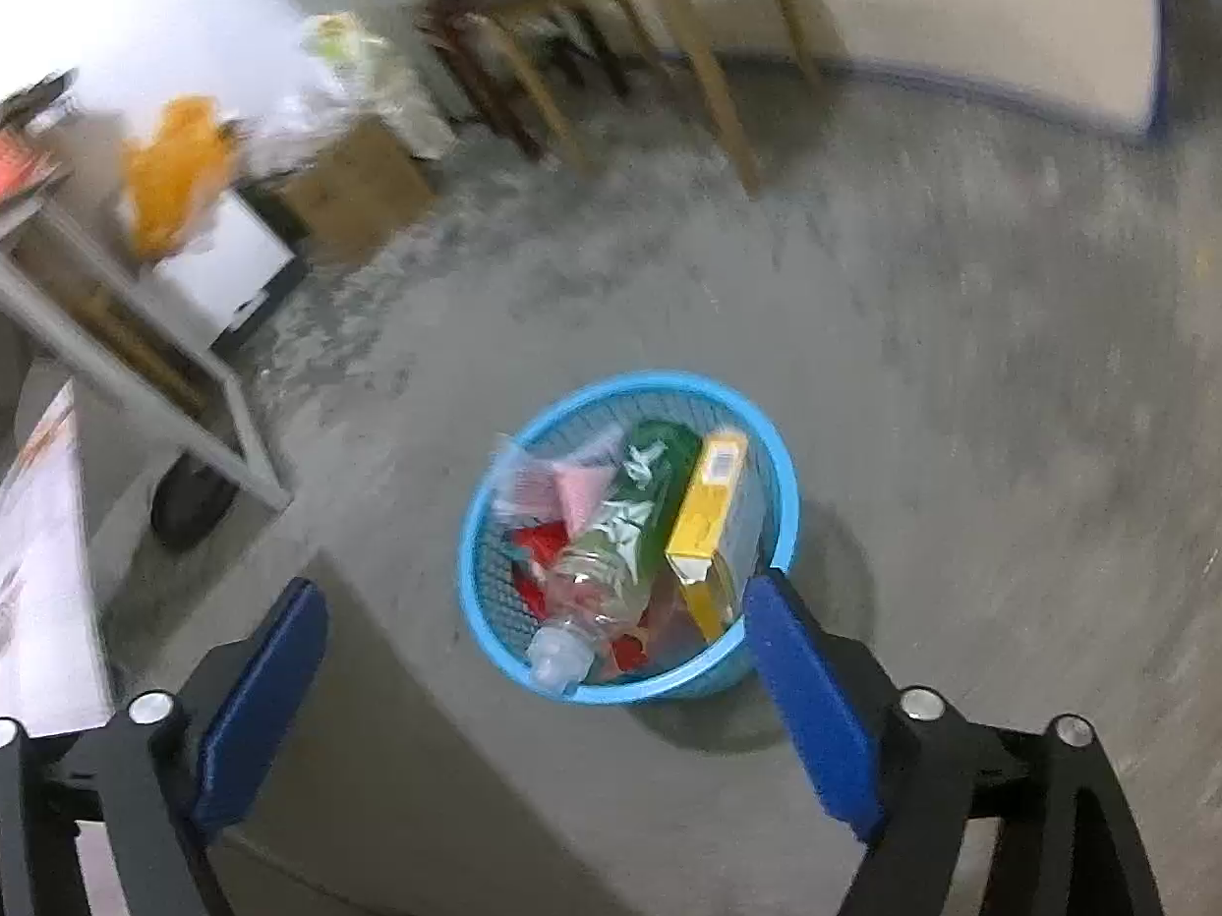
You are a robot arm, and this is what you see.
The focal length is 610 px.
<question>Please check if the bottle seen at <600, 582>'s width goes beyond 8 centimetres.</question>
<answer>No.</answer>
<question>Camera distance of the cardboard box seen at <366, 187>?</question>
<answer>128.5 centimetres.</answer>
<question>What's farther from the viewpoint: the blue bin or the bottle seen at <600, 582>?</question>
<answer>The blue bin.</answer>
